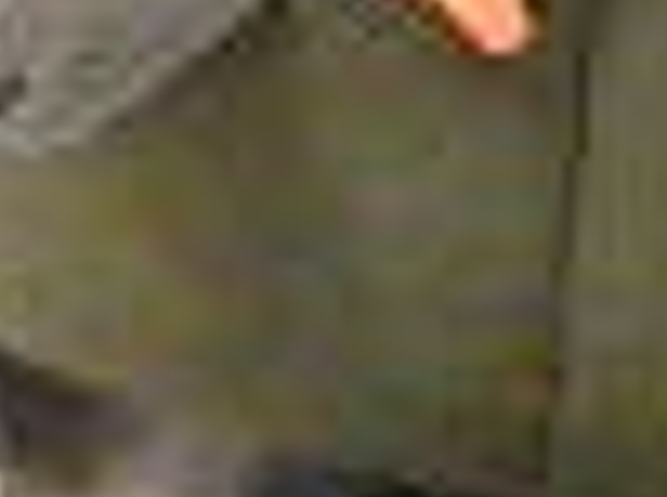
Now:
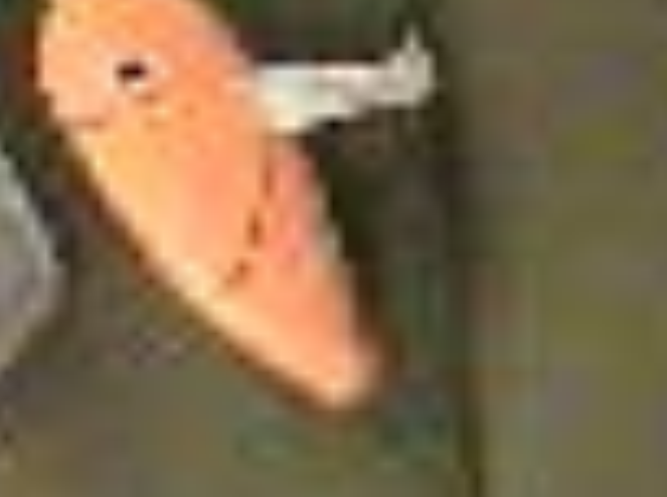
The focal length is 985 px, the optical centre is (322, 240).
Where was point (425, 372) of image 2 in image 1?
[555, 59]
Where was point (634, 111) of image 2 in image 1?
out of view
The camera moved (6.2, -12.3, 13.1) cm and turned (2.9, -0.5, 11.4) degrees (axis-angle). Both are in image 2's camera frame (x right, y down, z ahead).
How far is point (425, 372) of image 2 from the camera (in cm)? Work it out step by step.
In image 1: (555, 59)
Lens distortion: small
Corrected for the turn = (555, 59) rotated by (-2.9, 0.5, -11.4) degrees = (527, 67)
Shift in y = 67 − 372 = -305 px
Pixels from centre = 67 − 240 = -173 px
Depth = (focal length × move down − pixels from centre × move ahead) ÷ shift = (985 × (-12.3) − (-173) × 13.1) ÷ (-305) = (-12115.5 − (-2266.3)) ÷ (-305) = -9849.2 ÷ (-305) = 32.3 cm
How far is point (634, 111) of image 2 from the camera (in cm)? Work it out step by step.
In image 1: out of view, so can't triangulate
Estimated depth ≈ 26.1 cm
